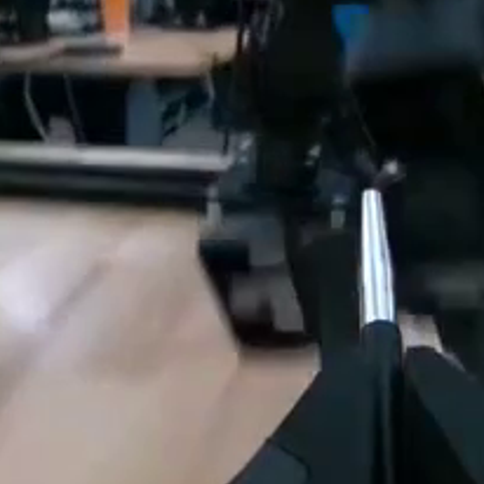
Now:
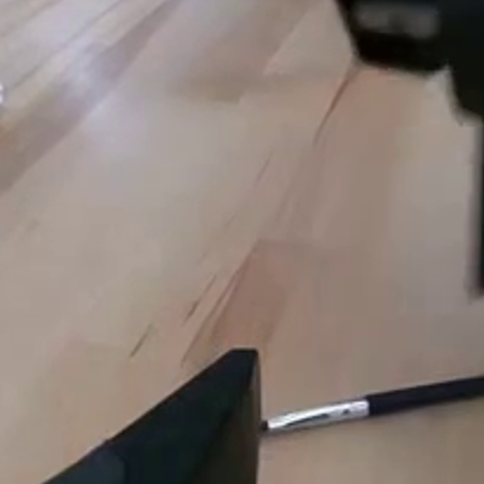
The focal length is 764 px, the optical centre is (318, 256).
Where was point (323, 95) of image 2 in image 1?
[227, 364]
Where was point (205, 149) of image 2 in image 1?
[125, 418]
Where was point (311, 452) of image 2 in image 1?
out of view
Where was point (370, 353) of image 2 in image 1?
out of view
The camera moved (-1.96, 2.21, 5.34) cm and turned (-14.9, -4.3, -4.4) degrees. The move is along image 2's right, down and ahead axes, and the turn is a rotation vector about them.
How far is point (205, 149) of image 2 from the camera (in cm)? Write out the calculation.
Same point in image 1: (125, 418)
Lens distortion: small
With the camera's turn undone = (125, 418) rotated by (14.9, 4.3, 4.4) degrees = (184, 204)
Disparity in y = 204 − 149 = 55 px
Pixels from centre = 204 − 256 = -52 px
Depth = (focal length × move down − pixels from centre × move ahead) ÷ disparity = (764 × 2.21 − (-52) × 5.34) ÷ 55 = (1688.44 − (-277.68)) ÷ 55 = 1966.12 ÷ 55 = 35.7 cm
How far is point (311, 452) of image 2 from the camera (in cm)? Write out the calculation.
Same point in image 1: out of view, so can't triangulate
Depth ≈ 22.1 cm
